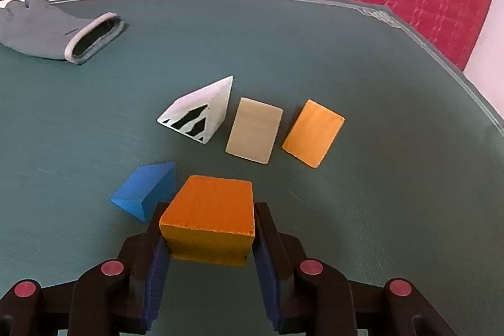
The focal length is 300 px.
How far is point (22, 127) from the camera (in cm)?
19.7
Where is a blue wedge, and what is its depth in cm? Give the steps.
Pixel: (147, 185)
Endpoints: (127, 212), (172, 162)
Size in the image = sqrt((172 - 127)^2 + (212 - 162)^2) = 67 px
True size ≈ 3.7 cm
Depth = focal length * true size / size in the image = 300 * 3.7 / 67 = 16.6 cm
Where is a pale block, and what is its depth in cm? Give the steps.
Pixel: (254, 137)
Endpoints: (246, 159), (262, 103)
Size in the image = sqrt((262 - 246)^2 + (159 - 103)^2) = 58 px
True size ≈ 3.9 cm
Depth = focal length * true size / size in the image = 300 * 3.9 / 58 = 20.2 cm
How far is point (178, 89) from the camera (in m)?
0.246
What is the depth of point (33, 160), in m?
0.178
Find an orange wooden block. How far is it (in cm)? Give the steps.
Pixel: (211, 219)
Endpoints: (161, 214), (255, 225)
Size in the image = sqrt((255 - 161)^2 + (225 - 214)^2) = 95 px
True size ≈ 3.1 cm
Depth = focal length * true size / size in the image = 300 * 3.1 / 95 = 9.8 cm
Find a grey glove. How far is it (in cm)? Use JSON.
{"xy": [47, 31], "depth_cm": 27.0}
